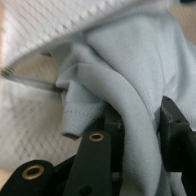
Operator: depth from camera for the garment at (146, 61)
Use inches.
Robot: It's about 3.8 in away.
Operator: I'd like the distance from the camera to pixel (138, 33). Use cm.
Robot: 10.8 cm from the camera.
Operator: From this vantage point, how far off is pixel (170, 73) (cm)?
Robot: About 12.6 cm from the camera.
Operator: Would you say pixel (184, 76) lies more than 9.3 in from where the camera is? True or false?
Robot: false
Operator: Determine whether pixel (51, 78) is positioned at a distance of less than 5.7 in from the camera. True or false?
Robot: false
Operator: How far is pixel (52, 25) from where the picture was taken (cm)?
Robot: Somewhere near 12.6 cm.
